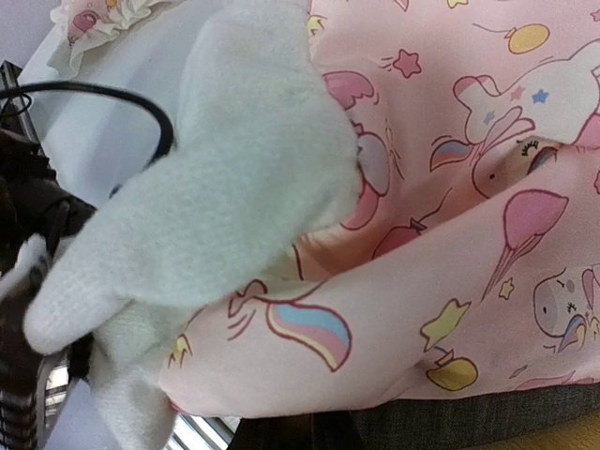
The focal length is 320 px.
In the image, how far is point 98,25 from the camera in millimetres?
275

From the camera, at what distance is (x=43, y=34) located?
1.169 ft

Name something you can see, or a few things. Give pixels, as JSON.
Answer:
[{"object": "blanket", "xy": [375, 310]}]

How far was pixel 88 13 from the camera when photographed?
0.268 m

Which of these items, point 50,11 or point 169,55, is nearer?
point 169,55

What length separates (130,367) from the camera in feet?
0.257

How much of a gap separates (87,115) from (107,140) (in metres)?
0.055

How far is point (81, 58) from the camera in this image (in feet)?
0.956

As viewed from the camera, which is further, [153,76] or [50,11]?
[50,11]

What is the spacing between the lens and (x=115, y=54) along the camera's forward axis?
300 millimetres

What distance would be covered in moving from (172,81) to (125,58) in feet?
0.294

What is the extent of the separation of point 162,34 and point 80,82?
0.129 metres

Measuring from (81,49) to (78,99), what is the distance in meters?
0.062

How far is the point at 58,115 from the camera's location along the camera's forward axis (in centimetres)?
31.5

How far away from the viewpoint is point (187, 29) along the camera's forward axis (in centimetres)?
27.7

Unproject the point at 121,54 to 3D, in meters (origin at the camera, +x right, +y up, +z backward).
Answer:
(-0.197, 0.195, -0.297)

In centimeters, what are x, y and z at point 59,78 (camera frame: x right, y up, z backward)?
(-30.9, 19.4, -31.7)
